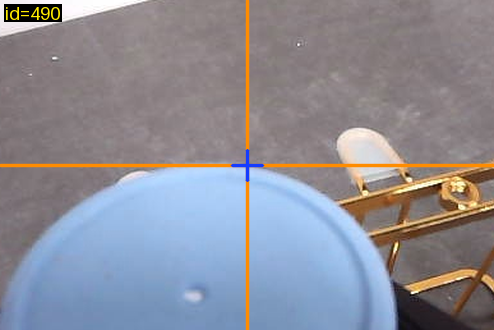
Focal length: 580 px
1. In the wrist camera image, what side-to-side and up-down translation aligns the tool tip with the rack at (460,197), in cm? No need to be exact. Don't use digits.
Right seven centimetres; up one centimetre.
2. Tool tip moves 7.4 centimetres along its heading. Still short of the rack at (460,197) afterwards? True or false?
False.
